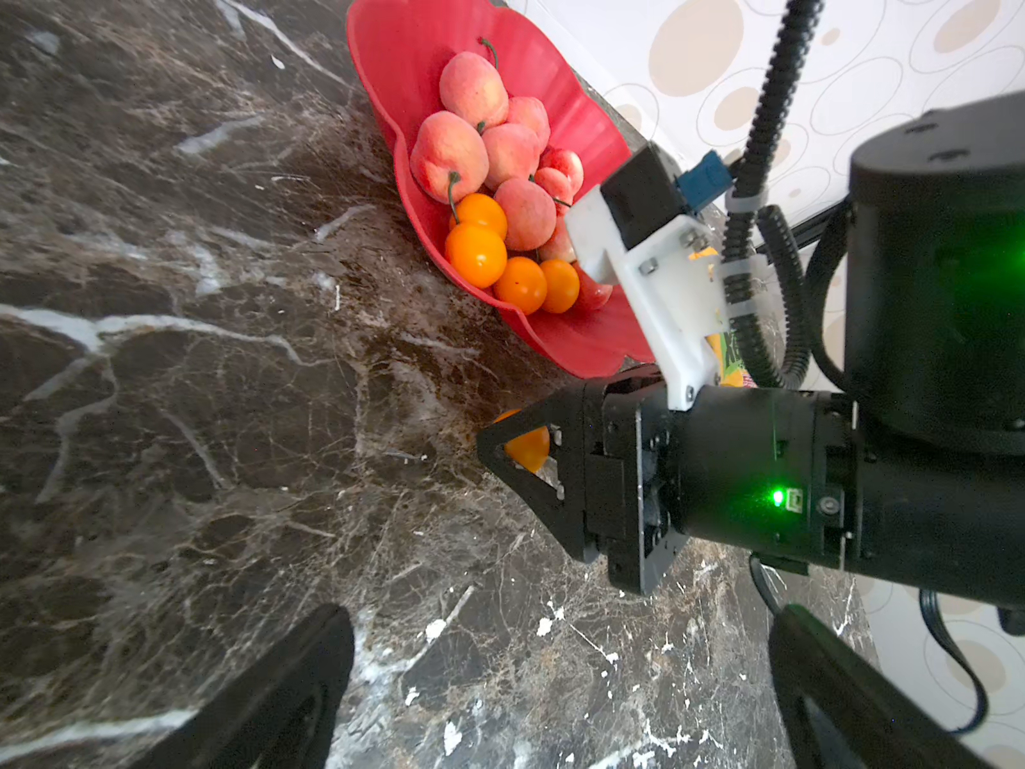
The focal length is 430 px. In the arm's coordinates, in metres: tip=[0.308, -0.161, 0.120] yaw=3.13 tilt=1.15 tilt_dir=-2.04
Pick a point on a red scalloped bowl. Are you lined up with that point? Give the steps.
Red scalloped bowl: pixel (405, 36)
Where the gripper would land if lowered straight down: (355, 630)
Offset right in the image ≈ -0.049 m, ignoring height (the point only appears right of the landing spot because of the viewpoint)
Offset up in the image ≈ 0.256 m
Image right, in the arm's axes = (cos(yaw), sin(yaw)) = (cos(3.13), sin(3.13)) = (-1.000, 0.012)
Image up, in the arm's axes = (-sin(yaw), cos(yaw)) = (-0.012, -1.000)
Move = offset right × image right + offset up × image up = -0.049 × (-1.000, 0.012) + 0.256 × (-0.012, -1.000) = (0.046, -0.257) m
Target = tip + move = (0.308, -0.161) + (0.046, -0.257) = (0.354, -0.418) m
Length of the move = √(0.046² + (-0.257)²) = 0.261 m
Lined up (within 0.02 m)? 0.261 ≥ 0.02, so no
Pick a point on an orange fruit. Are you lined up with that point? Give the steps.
Orange fruit: pixel (473, 244)
Where the gripper would land if lowered straight down: (355, 630)
Offset right in the image ≈ 0.007 m
Offset up in the image ≈ 0.161 m
Image right, in the arm's axes = (cos(yaw), sin(yaw)) = (cos(3.13), sin(3.13)) = (-1.000, 0.012)
Image up, in the arm's axes = (-sin(yaw), cos(yaw)) = (-0.012, -1.000)
Move = offset right × image right + offset up × image up = 0.007 × (-1.000, 0.012) + 0.161 × (-0.012, -1.000) = (-0.009, -0.161) m
Target = tip + move = (0.308, -0.161) + (-0.009, -0.161) = (0.299, -0.322) m
Length of the move = √((-0.009)² + (-0.161)²) = 0.161 m
Lined up (within 0.02 m)? 0.161 ≥ 0.02, so no
